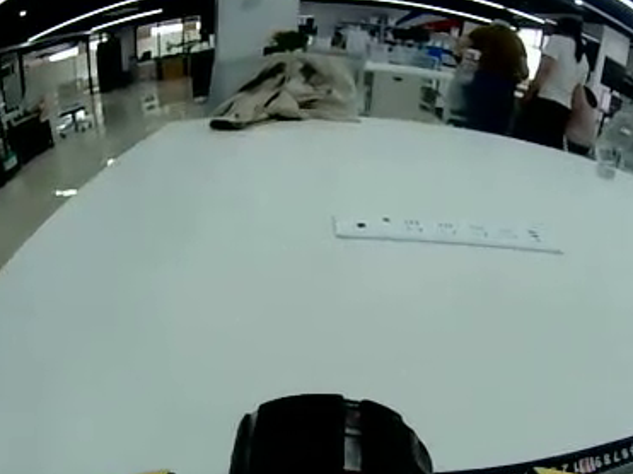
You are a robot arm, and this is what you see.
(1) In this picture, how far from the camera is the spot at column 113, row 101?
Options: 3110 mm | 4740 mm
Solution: 4740 mm
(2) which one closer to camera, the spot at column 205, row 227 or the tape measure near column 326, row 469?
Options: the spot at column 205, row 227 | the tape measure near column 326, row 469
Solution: the tape measure near column 326, row 469
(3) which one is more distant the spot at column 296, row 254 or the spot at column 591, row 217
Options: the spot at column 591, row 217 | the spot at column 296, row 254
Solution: the spot at column 591, row 217
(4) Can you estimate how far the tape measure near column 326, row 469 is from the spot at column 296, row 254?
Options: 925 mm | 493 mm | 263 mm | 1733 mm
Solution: 263 mm
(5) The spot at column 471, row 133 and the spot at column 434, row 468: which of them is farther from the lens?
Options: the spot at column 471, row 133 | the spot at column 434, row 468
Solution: the spot at column 471, row 133
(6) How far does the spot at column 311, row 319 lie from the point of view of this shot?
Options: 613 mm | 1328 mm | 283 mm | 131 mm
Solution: 283 mm
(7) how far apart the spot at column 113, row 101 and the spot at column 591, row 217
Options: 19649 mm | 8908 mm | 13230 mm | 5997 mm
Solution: 5997 mm
